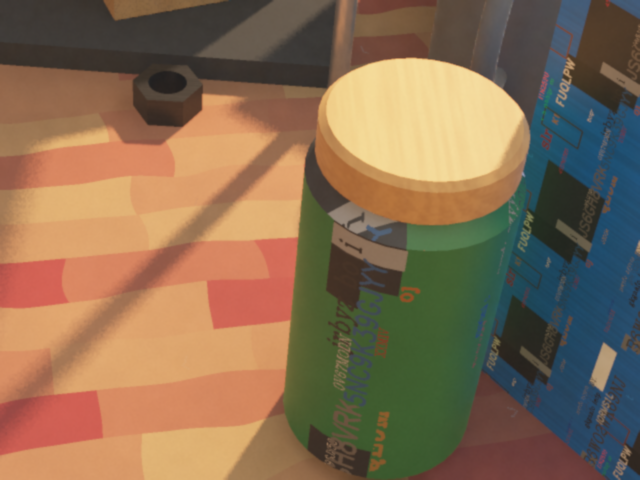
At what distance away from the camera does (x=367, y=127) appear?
12.71 inches

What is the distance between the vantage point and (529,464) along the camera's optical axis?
0.404 meters

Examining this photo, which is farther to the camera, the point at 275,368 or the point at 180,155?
the point at 180,155

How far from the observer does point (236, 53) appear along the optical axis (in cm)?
54.0

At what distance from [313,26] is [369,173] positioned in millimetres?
262

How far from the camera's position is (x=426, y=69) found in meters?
0.344

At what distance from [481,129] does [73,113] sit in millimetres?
244

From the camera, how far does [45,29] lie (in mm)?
542

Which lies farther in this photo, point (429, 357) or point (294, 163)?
point (294, 163)

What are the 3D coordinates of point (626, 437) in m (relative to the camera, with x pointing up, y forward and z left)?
(-0.062, 0.385, -0.096)

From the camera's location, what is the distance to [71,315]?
436mm

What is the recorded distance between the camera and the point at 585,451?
1.326 ft

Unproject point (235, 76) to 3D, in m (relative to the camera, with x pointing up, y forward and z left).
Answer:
(0.072, 0.543, 0.037)

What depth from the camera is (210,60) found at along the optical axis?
53.7cm

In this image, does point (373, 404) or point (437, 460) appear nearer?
point (373, 404)

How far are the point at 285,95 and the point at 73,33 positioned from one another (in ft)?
0.319

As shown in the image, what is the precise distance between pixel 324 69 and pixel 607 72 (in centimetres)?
22.5
